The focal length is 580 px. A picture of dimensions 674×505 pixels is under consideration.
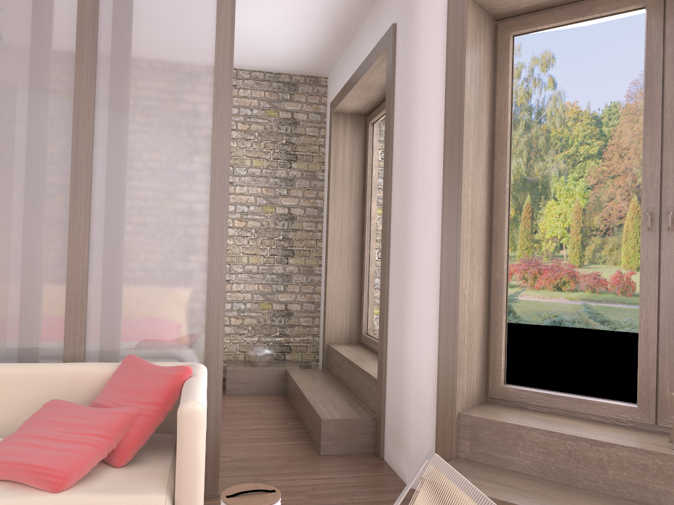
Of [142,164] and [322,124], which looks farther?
[322,124]

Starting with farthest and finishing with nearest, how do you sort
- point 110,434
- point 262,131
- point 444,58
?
point 262,131 > point 444,58 > point 110,434

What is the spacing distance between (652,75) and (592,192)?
0.64m

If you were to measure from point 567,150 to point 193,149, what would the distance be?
2043 millimetres

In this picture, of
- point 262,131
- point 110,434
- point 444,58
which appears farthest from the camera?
point 262,131

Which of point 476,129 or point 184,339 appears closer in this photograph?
point 184,339

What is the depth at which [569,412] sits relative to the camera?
3.17 m

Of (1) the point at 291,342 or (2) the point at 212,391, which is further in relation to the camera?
(1) the point at 291,342

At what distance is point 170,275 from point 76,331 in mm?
541

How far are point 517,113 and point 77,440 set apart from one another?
9.21ft

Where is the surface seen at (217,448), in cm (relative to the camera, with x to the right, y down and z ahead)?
(-64, 105, 312)

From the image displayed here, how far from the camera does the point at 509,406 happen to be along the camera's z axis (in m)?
3.35

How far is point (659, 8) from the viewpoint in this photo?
296 cm

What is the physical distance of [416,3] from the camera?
3.51 metres

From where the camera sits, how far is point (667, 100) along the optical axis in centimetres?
292

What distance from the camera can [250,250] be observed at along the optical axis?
19.7ft

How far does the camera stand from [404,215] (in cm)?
359

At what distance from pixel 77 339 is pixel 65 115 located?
1.17 m

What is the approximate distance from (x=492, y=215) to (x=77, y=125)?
2343 mm

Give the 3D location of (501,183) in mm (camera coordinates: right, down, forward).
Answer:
(964, -404, 3428)

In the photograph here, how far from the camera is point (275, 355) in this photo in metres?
5.82

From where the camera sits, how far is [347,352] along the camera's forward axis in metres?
5.19

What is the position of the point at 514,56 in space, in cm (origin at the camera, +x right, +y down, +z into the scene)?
(104, -115, 343)
